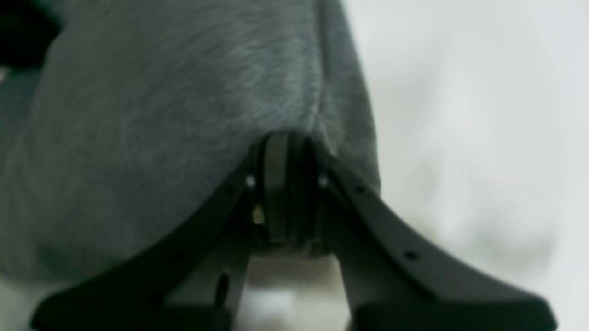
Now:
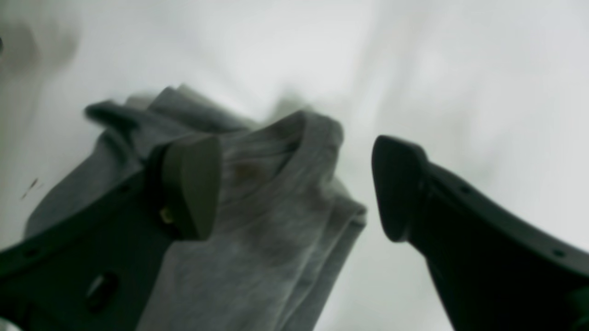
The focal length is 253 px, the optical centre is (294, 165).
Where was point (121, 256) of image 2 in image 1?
on the gripper
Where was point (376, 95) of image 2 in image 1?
out of view
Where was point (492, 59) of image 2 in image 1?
out of view
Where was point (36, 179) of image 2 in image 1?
out of view
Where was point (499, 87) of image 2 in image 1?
out of view
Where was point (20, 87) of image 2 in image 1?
out of view
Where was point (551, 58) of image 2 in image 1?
out of view
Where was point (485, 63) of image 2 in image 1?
out of view
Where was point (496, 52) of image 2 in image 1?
out of view
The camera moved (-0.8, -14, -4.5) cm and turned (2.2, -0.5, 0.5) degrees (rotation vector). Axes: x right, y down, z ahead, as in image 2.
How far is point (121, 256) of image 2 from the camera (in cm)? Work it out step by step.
Match in image 1: it moves with the camera, so can't triangulate
Depth ~ 6.3 cm
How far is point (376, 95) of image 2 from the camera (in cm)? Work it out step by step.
Match in image 1: out of view, so can't triangulate
Depth ~ 21.4 cm
